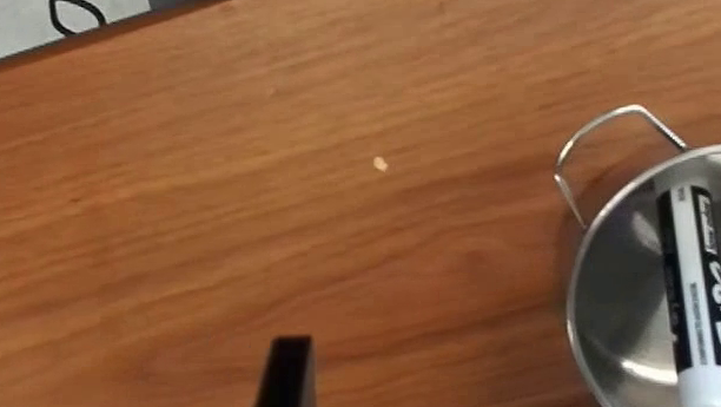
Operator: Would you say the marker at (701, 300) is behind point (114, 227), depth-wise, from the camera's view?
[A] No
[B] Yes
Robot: [A]
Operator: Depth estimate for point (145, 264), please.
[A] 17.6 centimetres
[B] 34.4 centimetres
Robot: [B]
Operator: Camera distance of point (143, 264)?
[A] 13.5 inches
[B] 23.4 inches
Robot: [A]
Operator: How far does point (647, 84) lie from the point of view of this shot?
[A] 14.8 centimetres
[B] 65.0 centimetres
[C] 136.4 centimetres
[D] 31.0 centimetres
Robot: [D]
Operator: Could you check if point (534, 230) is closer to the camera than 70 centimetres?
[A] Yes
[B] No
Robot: [A]
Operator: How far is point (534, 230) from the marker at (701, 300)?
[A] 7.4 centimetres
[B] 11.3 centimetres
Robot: [A]
